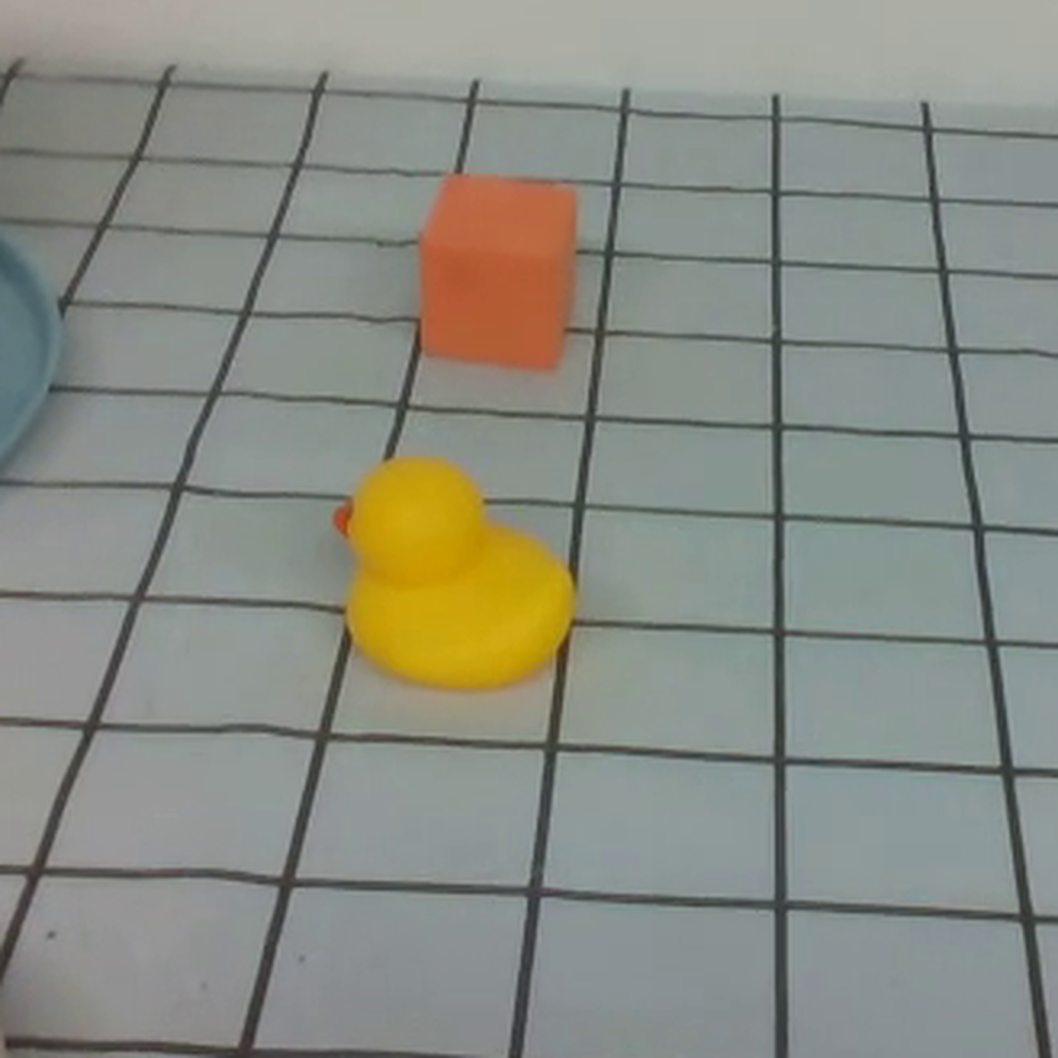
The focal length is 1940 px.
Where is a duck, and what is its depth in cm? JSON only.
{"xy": [458, 606], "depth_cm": 39.4}
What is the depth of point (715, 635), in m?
0.418
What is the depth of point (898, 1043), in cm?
34.3
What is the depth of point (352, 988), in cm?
34.5
